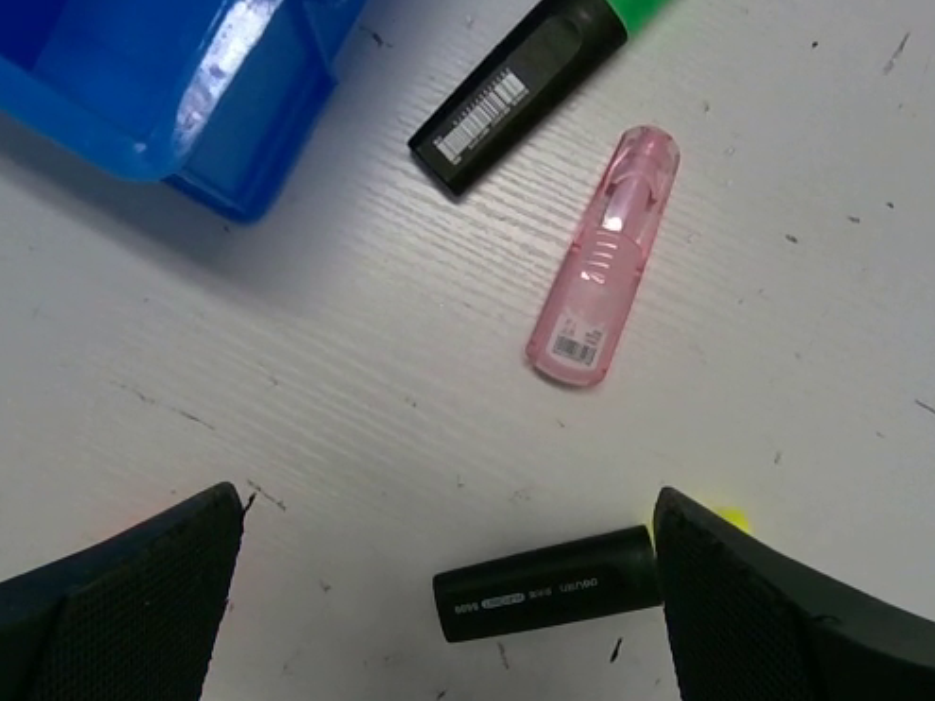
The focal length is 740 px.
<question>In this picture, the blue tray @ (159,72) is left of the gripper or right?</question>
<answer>Hmm, left.</answer>
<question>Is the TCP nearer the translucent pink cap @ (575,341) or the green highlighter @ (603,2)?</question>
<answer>Looks like the translucent pink cap.</answer>
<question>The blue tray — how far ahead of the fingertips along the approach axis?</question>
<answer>The blue tray: 15.0 centimeters.</answer>
